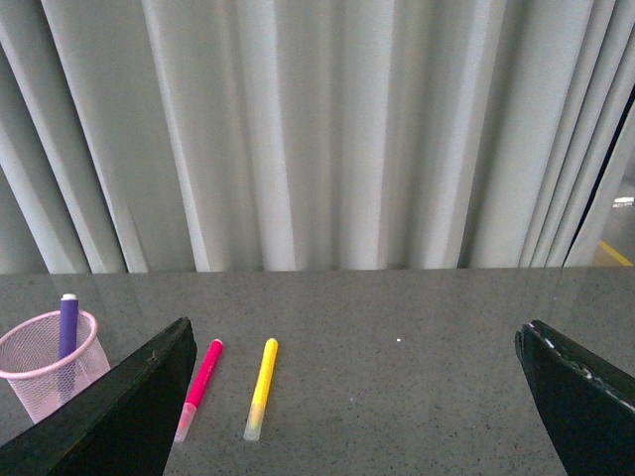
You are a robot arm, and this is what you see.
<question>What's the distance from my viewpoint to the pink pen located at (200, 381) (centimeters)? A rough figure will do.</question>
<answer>44 centimeters</answer>
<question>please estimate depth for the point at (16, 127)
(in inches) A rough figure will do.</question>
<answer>21 inches</answer>
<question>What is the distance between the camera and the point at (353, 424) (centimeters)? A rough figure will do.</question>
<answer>40 centimeters</answer>
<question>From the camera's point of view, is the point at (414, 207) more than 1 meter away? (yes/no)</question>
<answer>No</answer>
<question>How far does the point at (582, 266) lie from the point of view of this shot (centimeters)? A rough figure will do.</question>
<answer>66 centimeters</answer>
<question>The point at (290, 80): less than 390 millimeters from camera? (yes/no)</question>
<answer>No</answer>
